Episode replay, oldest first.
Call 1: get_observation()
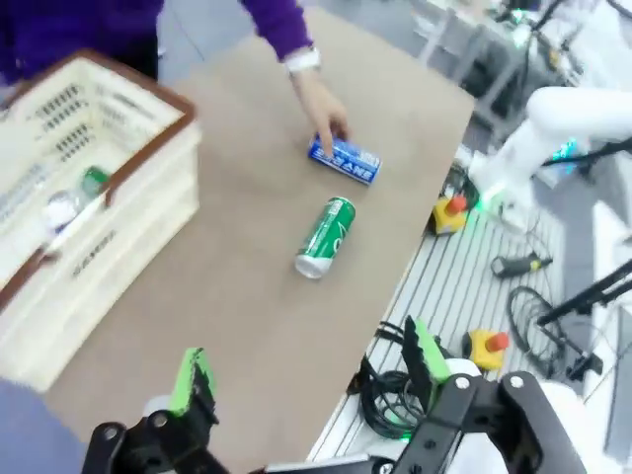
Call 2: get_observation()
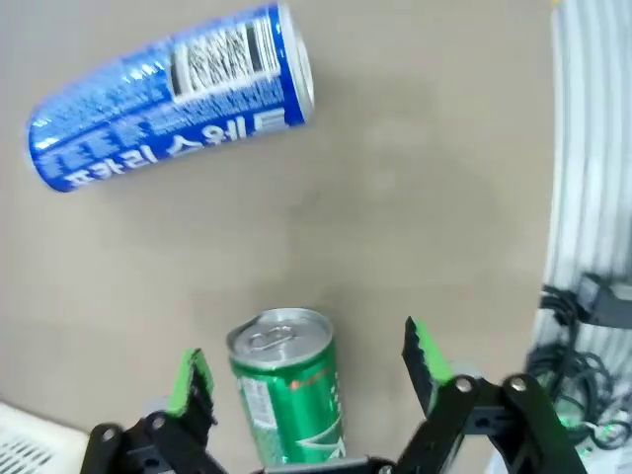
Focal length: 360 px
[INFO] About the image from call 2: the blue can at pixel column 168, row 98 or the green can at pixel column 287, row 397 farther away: the green can
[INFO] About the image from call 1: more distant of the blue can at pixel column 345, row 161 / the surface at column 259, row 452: the blue can at pixel column 345, row 161
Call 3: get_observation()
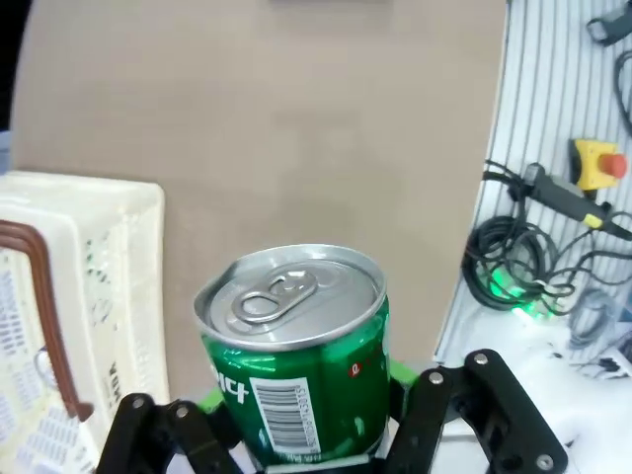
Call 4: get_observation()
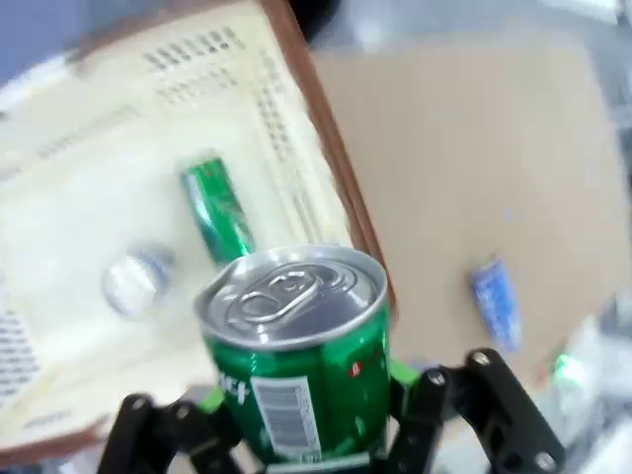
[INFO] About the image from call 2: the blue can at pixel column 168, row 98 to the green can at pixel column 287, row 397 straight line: 13.5 cm
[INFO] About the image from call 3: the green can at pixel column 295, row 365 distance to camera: 9.4 cm
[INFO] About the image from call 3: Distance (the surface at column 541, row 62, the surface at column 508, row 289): 37.3 cm
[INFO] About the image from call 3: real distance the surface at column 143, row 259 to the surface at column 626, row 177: 76.4 cm
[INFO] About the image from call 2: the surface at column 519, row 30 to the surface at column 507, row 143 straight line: 6.6 cm
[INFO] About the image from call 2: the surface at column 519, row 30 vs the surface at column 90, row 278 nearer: the surface at column 519, row 30
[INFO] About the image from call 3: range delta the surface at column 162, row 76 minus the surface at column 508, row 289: -17.1 cm
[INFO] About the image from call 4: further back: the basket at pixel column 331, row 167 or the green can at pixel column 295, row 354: the basket
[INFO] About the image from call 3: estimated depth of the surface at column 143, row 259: 31.7 cm
